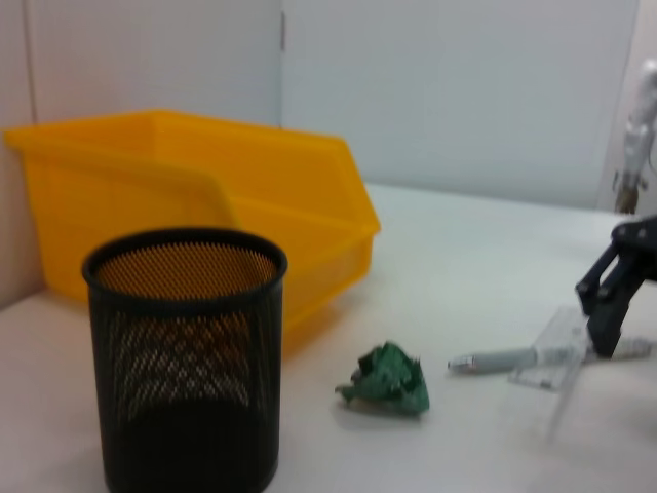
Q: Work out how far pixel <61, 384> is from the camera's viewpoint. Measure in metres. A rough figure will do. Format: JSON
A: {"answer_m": 0.35}
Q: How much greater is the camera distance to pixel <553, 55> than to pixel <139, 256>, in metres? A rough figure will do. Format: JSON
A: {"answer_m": 0.42}
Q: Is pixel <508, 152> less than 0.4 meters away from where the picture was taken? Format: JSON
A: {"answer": false}
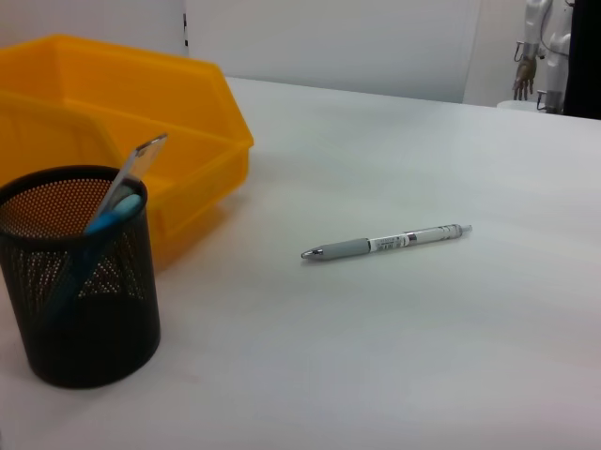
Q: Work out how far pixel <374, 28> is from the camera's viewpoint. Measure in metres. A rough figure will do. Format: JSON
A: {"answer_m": 0.77}
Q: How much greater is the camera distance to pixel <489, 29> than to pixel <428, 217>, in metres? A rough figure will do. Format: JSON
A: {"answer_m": 1.72}
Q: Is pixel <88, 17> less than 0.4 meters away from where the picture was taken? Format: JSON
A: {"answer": false}
